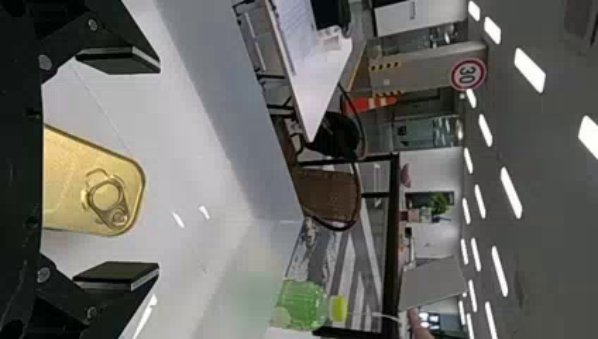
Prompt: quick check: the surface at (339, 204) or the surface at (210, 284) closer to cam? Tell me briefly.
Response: The surface at (210, 284), it seems.

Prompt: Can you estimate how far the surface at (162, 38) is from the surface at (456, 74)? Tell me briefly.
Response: ~465.4 cm

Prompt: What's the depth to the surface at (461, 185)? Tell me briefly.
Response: The depth is 708.1 cm.

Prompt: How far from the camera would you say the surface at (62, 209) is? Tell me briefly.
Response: Roughly 16.8 cm from the viewpoint.

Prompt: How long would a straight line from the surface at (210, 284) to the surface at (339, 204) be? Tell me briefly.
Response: approx 134.8 cm

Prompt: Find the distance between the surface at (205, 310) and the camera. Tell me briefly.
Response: About 35.9 cm.

